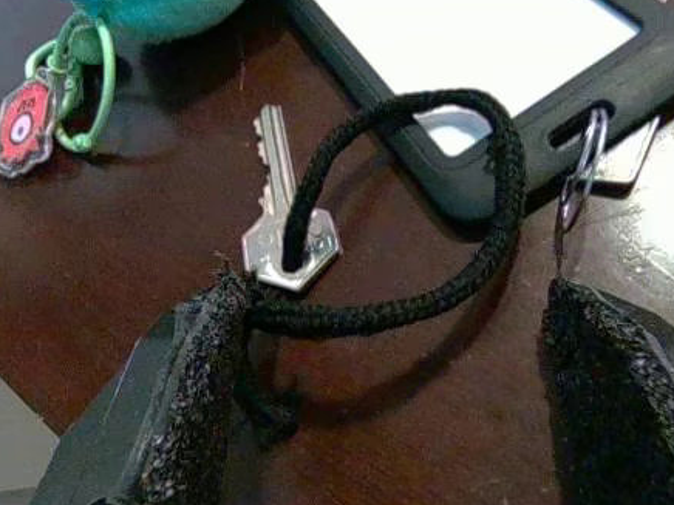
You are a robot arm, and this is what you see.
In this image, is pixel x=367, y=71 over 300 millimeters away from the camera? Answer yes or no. No.
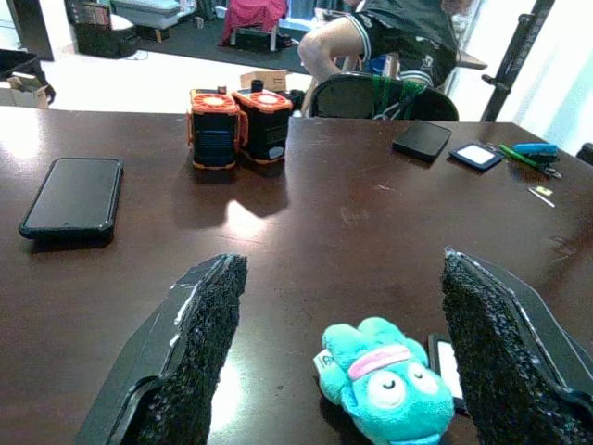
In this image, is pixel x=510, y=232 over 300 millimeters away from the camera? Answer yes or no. Yes.
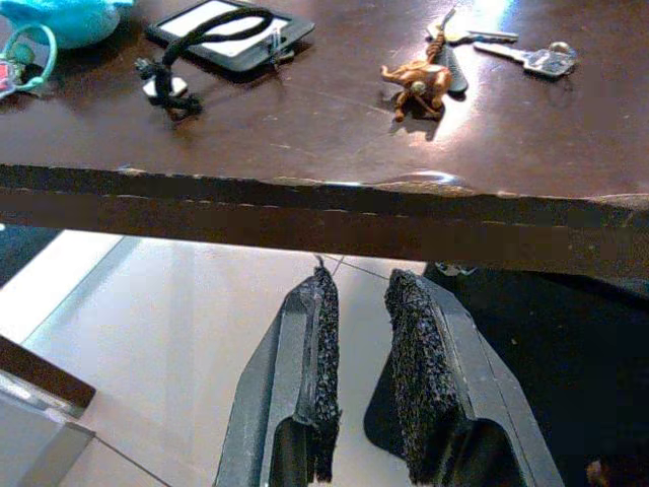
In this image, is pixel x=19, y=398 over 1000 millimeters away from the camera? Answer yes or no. No.
